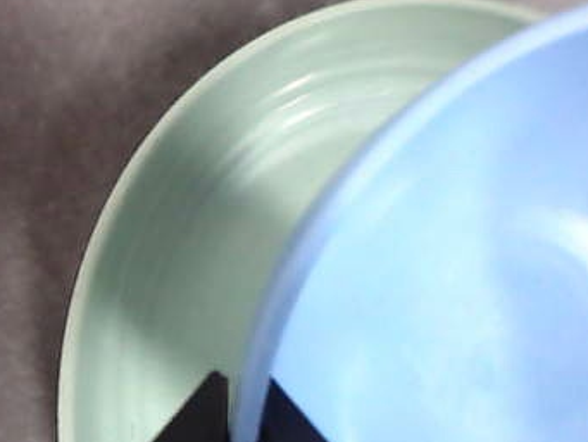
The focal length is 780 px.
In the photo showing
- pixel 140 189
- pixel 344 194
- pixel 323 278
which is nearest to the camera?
pixel 344 194

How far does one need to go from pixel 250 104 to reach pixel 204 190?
0.94 inches

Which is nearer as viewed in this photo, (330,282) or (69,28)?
(330,282)

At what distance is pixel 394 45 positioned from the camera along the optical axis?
0.203 m

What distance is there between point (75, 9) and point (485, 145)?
0.363 ft

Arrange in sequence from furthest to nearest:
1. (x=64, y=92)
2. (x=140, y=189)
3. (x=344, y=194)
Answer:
1. (x=64, y=92)
2. (x=140, y=189)
3. (x=344, y=194)

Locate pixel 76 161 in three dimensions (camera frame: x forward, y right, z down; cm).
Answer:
(19.1, -5.4, -1.5)

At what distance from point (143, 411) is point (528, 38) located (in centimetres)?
11.8

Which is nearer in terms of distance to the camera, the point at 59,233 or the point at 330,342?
the point at 330,342

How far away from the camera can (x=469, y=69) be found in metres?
0.108

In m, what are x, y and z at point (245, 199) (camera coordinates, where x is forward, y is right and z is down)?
(0.197, -0.012, -0.005)

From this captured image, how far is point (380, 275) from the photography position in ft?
0.503

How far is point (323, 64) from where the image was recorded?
19.7cm

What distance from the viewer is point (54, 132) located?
0.190 meters

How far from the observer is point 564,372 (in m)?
0.168

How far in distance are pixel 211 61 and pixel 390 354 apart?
0.305 feet

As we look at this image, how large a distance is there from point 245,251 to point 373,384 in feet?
0.177

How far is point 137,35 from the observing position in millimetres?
200

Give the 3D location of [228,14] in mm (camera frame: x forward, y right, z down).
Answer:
(209, -18, -56)

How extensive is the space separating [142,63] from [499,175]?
0.317ft

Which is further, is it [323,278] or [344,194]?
[323,278]

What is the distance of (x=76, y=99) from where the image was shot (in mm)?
193

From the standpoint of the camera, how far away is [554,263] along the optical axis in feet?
0.542
